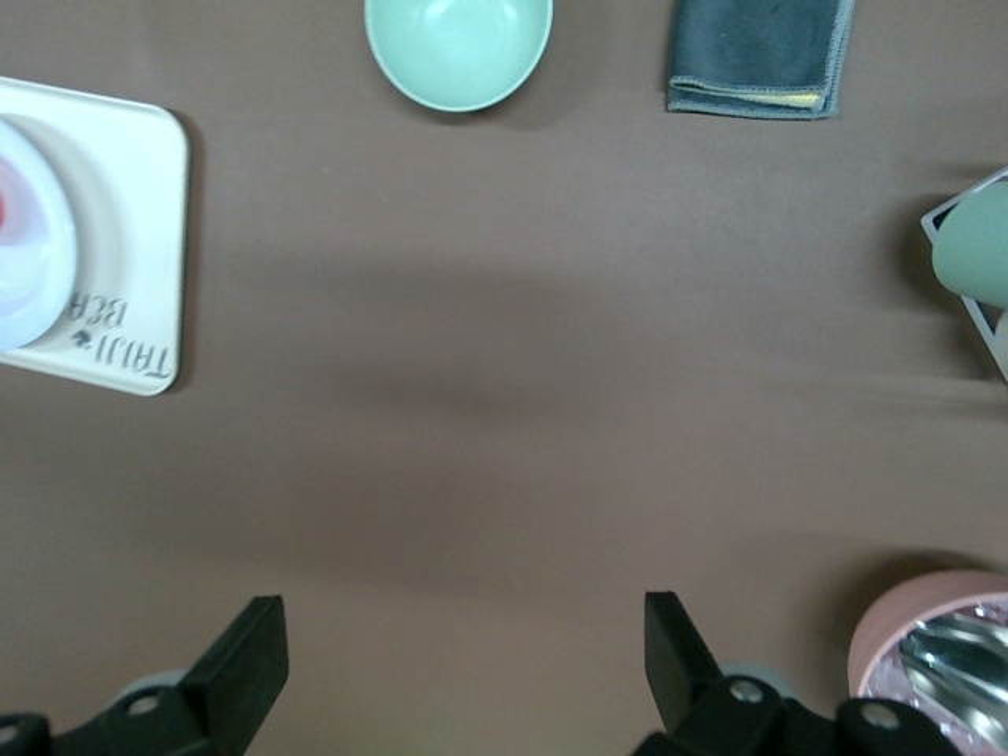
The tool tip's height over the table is 14.8in.
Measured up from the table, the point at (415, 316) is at 0.0in.
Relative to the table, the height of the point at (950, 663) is 2.7in.
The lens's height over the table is 20.4in.
